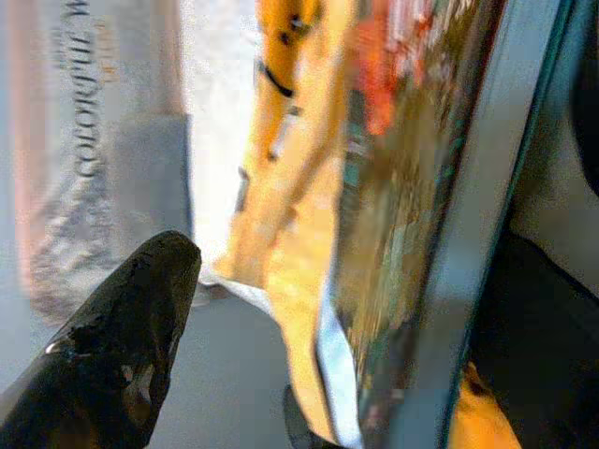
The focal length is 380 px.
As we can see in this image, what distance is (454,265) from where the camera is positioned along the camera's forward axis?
0.074m

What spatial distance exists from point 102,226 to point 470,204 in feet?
3.611

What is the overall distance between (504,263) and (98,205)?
1104 millimetres

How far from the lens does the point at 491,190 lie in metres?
0.073

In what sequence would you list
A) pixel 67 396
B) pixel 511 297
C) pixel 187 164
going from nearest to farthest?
pixel 67 396 < pixel 511 297 < pixel 187 164

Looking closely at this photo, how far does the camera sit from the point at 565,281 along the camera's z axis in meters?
0.070

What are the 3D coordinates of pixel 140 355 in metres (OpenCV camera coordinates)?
(-0.028, 0.023, 0.066)

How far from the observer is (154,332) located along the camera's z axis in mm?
71

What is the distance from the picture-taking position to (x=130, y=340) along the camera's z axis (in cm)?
6.5

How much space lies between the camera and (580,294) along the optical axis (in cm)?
6.9

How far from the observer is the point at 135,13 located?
99.3 centimetres

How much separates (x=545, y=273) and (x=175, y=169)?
936mm

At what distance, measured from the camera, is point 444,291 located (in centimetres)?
7.5

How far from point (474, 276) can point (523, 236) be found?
1.9 centimetres

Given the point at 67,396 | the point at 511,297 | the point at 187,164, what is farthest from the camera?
the point at 187,164

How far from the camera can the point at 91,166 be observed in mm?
1002

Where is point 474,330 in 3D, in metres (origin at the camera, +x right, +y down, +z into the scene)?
(0.037, 0.023, 0.081)

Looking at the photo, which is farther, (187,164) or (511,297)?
(187,164)

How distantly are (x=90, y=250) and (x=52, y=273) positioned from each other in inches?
4.56

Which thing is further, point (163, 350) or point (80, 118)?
point (80, 118)

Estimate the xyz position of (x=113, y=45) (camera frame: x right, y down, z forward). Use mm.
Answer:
(-493, -466, 989)

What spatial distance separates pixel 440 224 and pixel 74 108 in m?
1.141

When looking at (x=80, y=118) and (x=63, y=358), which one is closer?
(x=63, y=358)
